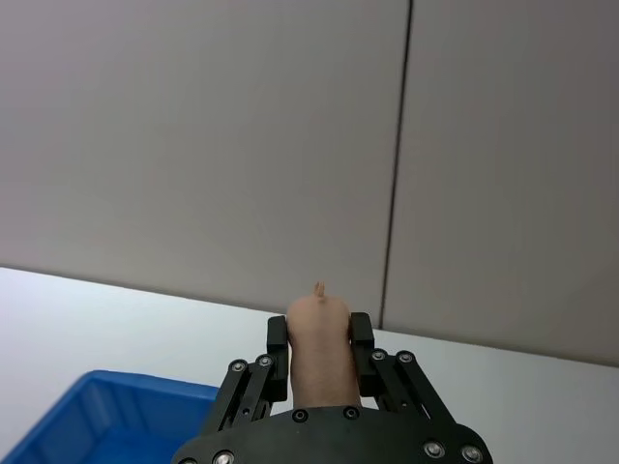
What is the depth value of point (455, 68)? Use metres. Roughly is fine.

0.36 m

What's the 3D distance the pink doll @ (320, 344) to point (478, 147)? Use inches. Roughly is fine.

12 in

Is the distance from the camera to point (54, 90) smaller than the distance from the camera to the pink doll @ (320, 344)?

nope

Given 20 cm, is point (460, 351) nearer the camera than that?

nope

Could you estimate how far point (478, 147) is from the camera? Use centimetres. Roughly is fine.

38 cm

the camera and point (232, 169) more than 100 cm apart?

nope

